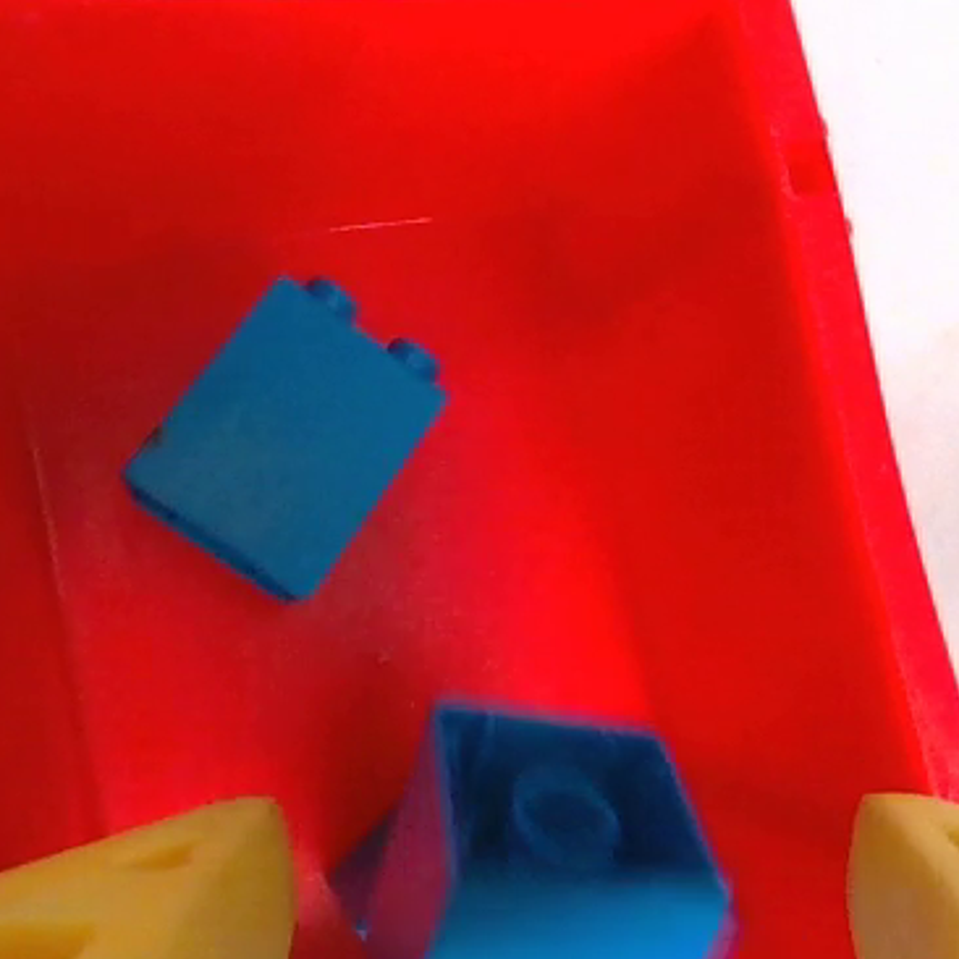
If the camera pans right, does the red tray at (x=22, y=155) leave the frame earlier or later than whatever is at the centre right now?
earlier
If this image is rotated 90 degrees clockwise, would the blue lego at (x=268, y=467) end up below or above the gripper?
above
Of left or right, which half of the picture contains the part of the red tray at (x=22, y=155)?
left
